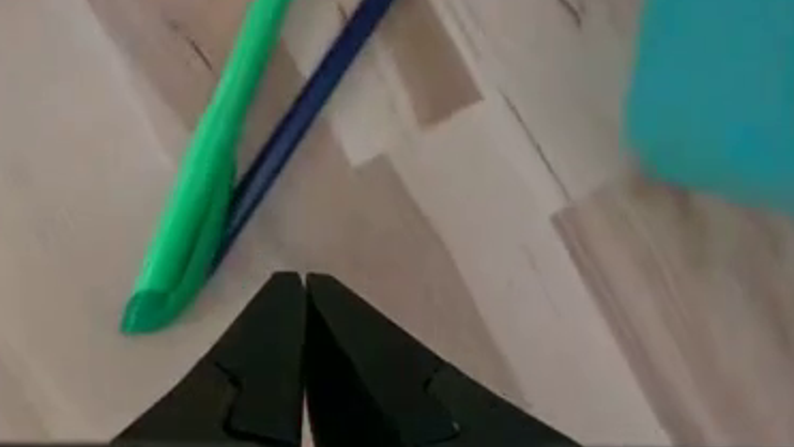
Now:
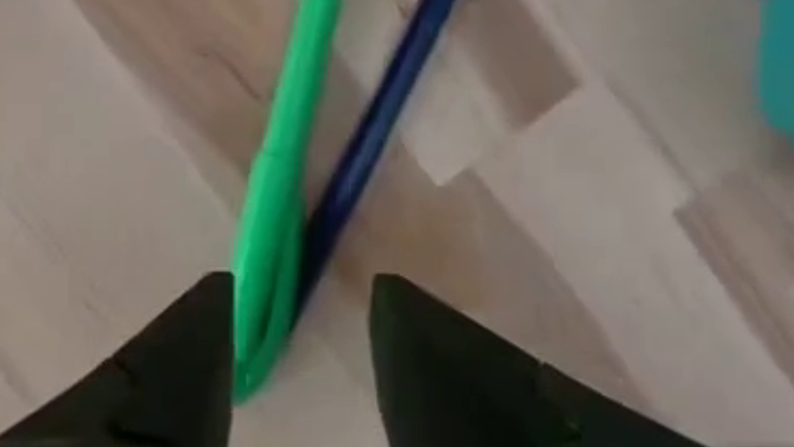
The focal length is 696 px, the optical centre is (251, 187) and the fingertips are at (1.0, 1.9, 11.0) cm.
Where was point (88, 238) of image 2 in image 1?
[46, 171]
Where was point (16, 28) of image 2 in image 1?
out of view
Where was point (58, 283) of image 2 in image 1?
[14, 207]
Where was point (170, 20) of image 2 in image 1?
out of view
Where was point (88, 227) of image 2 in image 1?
[48, 161]
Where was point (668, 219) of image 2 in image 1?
[546, 222]
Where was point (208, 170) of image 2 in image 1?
[159, 125]
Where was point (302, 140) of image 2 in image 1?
[243, 108]
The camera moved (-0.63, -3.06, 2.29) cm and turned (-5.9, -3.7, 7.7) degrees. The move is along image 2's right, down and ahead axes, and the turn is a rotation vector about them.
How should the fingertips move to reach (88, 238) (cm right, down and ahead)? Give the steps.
Match in image 1: (46, 171)
Lens distortion: small
Corrected for the turn = (46, 171) rotated by (5.9, 3.7, -7.7) degrees = (88, 124)
Parallax in y = 124 - 238 = -114 px
Pixels from centre = 124 - 187 = -63 px
Depth = (focal length * move down - pixels from centre * move ahead) / parallax = (696 * (-3.06) - (-63) * 2.29) / (-114) = (-2129.76 - (-144.27)) / (-114) = -1985.49 / (-114) = 17.4 cm
Right of the camera = (x - centre x) * depth / focal length = (88 - 251) * 17.4 / 696 = -4.1 cm
Down from the camera = (y - centre y) * depth / focal length = (238 - 187) * 17.4 / 696 = 1.3 cm
Offset = (right, down, depth) - fingertips = (-4.1, 1.3, 17.4) - (1.0, 1.9, 11.0) = (-5.1, -0.6, 6.4) cm
Is that point where the fingertips would close? no
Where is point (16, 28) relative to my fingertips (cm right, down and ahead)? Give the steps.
Match in image 1: out of view, so can't triangulate
Estimated depth ≈ 16.5 cm
Right of the camera = (x - centre x) * depth / focal length = (16 - 251) * 16.5 / 696 = -5.6 cm
Down from the camera = (y - centre y) * depth / focal length = (28 - 187) * 16.5 / 696 = -3.8 cm
Offset = (right, down, depth) - fingertips = (-5.6, -3.8, 16.5) - (1.0, 1.9, 11.0) = (-6.6, -5.7, 5.5) cm
Is that point where the fingertips would close? no
